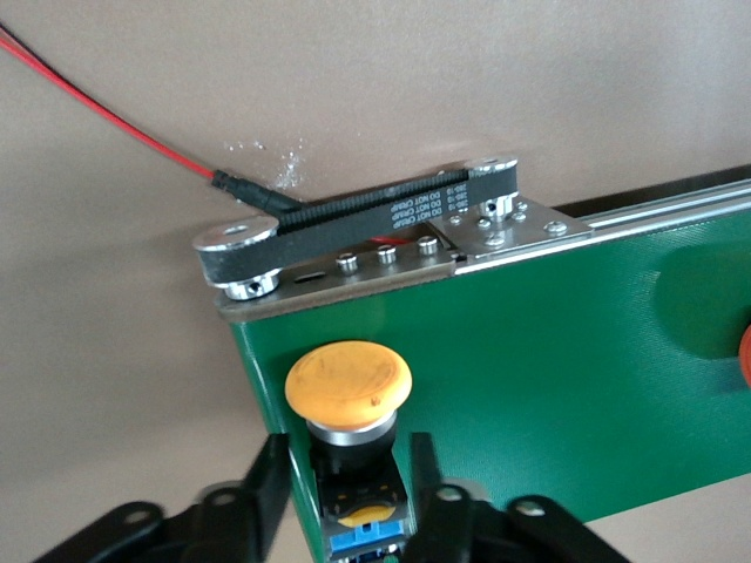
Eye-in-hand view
In this wrist-cam shot, should you move up or down to point straight at the yellow-capped button @ (349, 384)?
Shift up.
